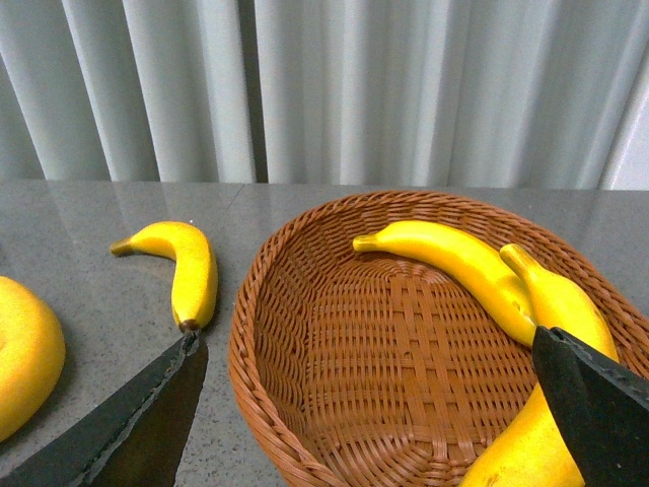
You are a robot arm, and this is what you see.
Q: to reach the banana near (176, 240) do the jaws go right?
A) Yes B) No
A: B
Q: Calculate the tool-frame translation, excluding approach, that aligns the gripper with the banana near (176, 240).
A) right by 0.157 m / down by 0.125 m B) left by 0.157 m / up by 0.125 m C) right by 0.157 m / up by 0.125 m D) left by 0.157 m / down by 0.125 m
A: D
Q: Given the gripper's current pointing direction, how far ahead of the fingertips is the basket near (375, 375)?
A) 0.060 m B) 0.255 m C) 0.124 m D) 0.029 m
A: C
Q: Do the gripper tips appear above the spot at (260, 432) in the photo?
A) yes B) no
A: A
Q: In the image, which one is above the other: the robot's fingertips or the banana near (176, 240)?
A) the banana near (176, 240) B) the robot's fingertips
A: A
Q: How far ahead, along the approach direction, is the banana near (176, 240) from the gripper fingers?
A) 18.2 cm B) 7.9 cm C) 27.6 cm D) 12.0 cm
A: C
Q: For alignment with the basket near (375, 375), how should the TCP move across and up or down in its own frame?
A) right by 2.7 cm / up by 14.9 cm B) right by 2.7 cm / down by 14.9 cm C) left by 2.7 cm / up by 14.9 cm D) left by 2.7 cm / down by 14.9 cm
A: B
